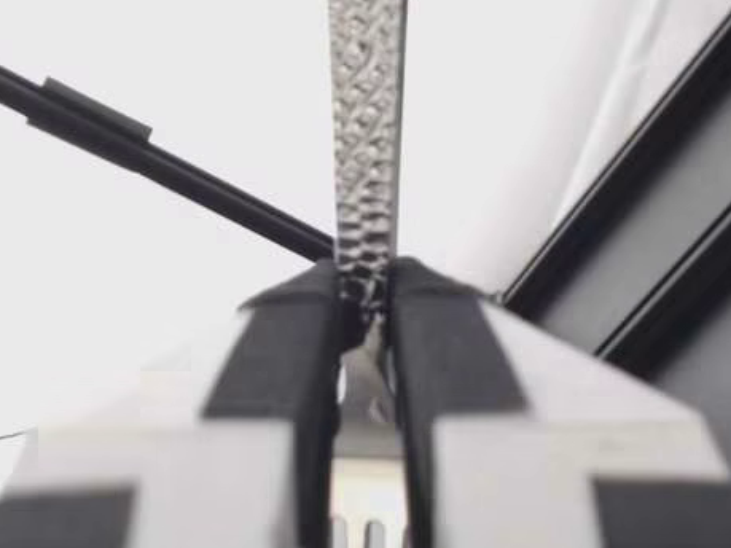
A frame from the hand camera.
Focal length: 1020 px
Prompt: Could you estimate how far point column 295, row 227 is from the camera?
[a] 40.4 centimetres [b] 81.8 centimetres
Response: b

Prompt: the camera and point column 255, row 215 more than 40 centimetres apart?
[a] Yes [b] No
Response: a

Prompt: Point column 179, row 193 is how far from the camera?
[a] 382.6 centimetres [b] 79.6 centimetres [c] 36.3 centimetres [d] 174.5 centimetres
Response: b

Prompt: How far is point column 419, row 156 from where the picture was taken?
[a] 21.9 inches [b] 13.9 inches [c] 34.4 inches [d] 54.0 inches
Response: c

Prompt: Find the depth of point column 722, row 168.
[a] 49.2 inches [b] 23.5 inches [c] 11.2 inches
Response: b

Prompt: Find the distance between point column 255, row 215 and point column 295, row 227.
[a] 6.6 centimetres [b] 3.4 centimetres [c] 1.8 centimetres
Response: b

